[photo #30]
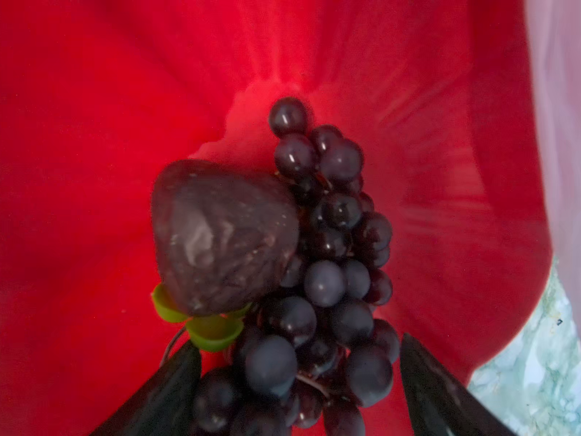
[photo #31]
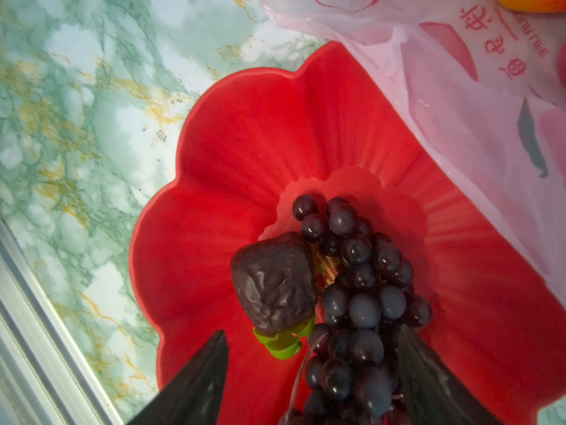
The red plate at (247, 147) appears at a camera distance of 160mm.
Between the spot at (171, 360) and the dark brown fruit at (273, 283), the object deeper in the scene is the spot at (171, 360).
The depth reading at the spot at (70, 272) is 225mm.
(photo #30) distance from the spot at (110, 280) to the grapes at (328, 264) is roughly 89mm
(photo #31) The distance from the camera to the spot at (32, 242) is 230mm.
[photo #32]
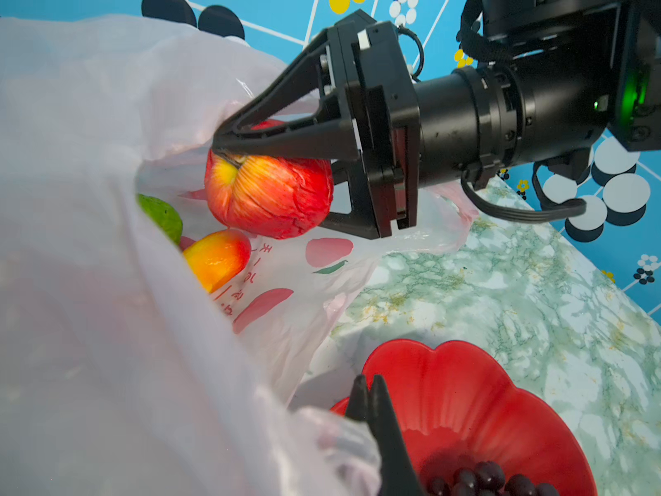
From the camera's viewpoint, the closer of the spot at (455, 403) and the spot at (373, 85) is the spot at (373, 85).
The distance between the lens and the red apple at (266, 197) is 145mm.
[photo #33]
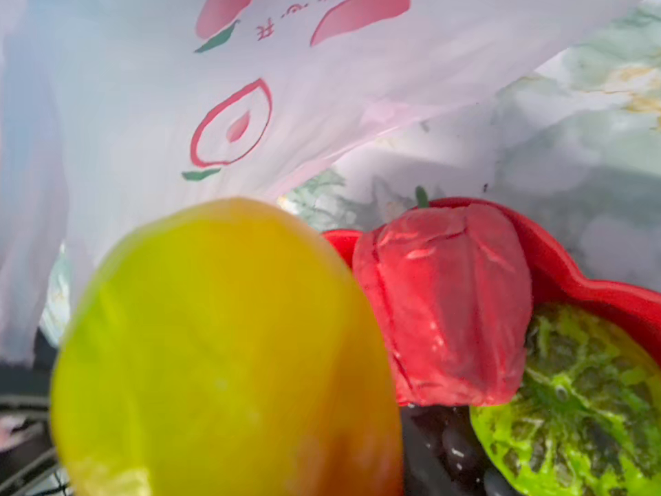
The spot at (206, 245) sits 70mm from the camera.
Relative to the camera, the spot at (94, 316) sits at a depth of 66mm.
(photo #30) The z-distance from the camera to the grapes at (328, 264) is 100mm.
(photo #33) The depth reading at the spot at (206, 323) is 65mm.
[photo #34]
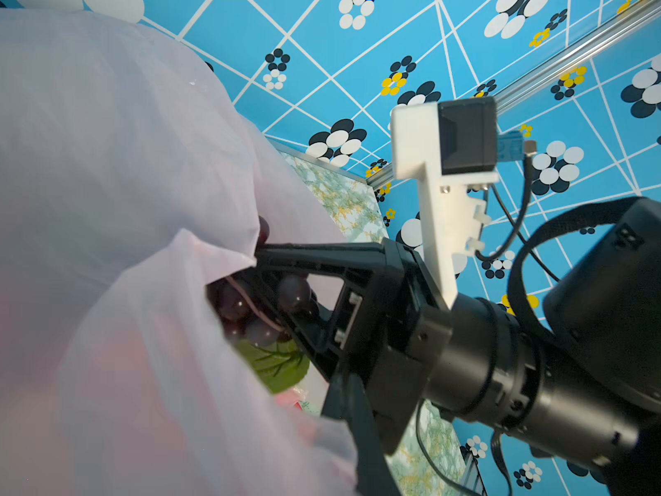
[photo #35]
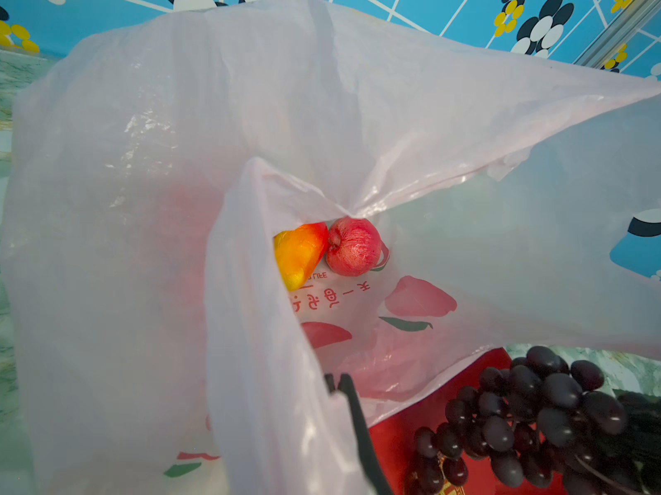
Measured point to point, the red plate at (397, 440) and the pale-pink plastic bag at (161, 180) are 251mm apart.
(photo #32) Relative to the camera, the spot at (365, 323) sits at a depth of 325mm.
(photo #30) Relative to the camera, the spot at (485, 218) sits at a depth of 134mm.
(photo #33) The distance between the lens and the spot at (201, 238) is 70mm.
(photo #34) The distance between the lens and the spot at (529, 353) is 131mm.
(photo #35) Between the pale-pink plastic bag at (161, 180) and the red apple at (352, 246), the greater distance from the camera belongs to the red apple.
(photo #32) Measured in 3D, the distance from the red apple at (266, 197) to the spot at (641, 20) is 180mm.
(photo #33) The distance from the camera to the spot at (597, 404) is 193mm.
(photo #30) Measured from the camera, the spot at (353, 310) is 98mm away.
